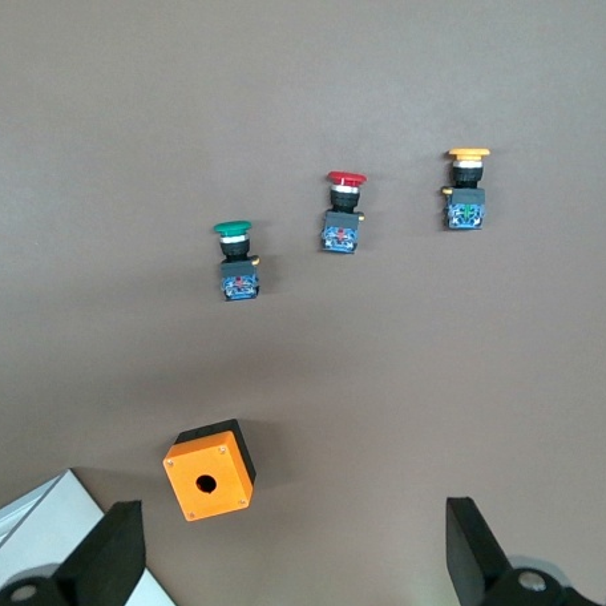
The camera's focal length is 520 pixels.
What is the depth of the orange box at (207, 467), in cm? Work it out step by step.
Actual size ~ 8.8 cm
Edge pixels: (199, 435), (220, 514)
Size in the image = sqrt((220 - 199)**2 + (514 - 435)**2) = 82 px
Distance from the camera = focal length * actual size / size in the image = 520 * 8.8 / 82 = 55.8 cm
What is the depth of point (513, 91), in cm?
49.8
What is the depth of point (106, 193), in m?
0.525
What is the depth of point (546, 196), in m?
0.525
